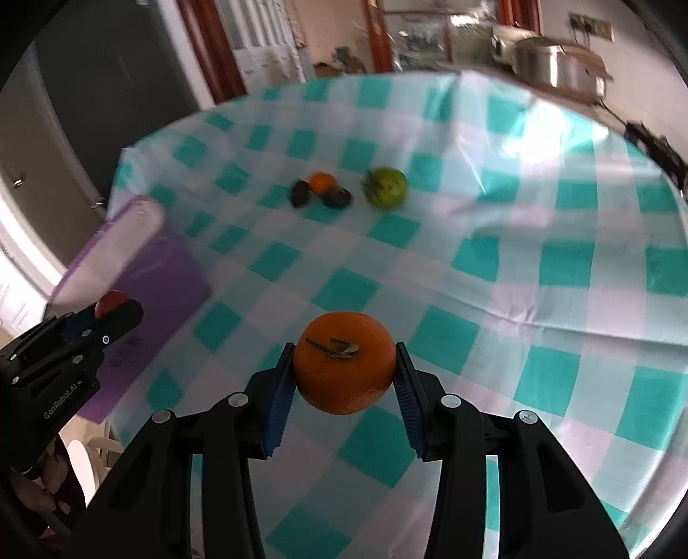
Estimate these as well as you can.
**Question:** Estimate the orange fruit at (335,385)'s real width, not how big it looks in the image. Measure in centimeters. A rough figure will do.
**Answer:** 4 cm

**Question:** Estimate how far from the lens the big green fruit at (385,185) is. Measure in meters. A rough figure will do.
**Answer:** 0.32 m

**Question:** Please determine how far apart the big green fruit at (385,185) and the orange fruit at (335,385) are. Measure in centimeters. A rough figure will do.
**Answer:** 28 cm

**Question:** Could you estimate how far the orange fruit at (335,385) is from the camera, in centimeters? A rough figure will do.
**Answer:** 9 cm

